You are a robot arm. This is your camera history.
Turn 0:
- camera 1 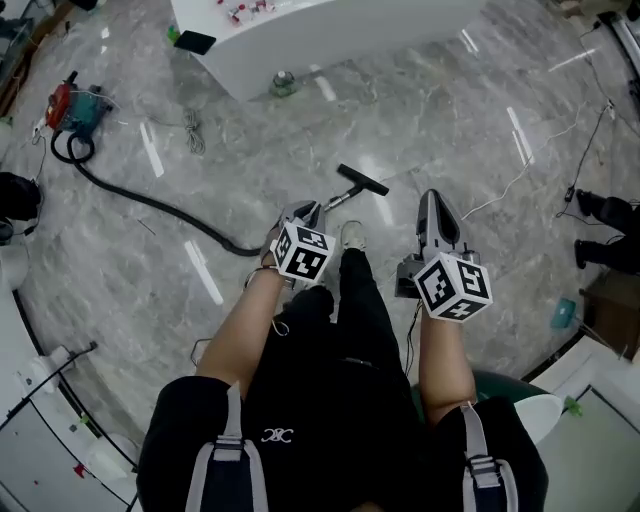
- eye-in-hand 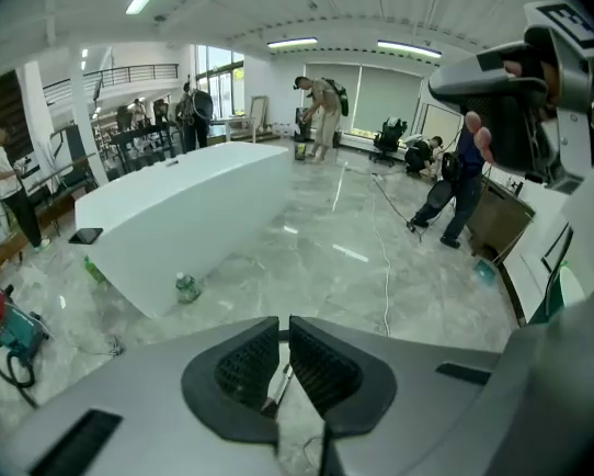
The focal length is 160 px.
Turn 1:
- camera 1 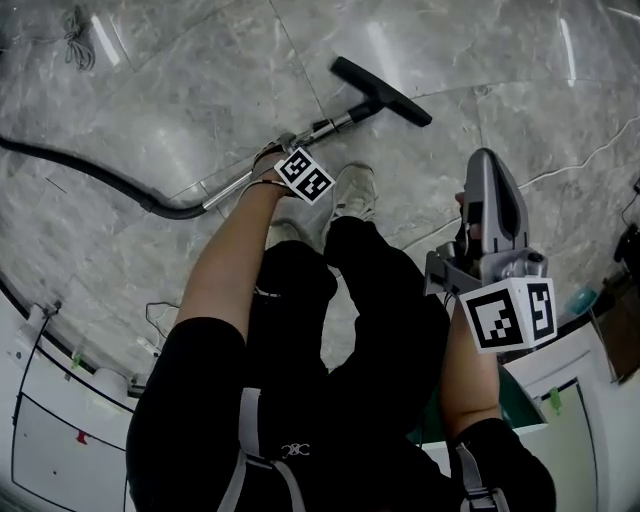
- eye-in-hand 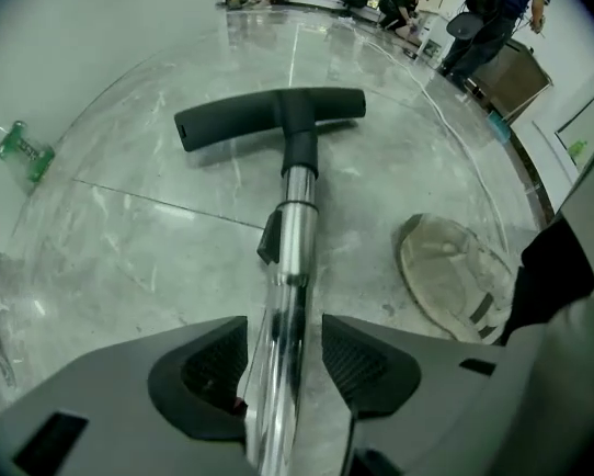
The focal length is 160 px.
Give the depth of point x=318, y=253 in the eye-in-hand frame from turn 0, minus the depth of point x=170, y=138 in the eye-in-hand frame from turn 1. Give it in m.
1.02
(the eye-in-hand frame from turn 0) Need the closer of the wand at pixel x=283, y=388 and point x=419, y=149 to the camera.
wand at pixel x=283, y=388
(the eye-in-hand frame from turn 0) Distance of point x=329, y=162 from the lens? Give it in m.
3.05
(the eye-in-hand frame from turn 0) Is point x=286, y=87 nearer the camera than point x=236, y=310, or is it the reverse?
point x=236, y=310
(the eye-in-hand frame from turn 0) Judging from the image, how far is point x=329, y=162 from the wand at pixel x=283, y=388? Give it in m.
3.34
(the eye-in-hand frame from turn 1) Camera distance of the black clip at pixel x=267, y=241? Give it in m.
0.13
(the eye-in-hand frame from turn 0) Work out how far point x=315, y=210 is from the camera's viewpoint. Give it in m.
1.66
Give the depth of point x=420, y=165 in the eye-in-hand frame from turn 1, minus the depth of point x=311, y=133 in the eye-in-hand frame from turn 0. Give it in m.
-4.40
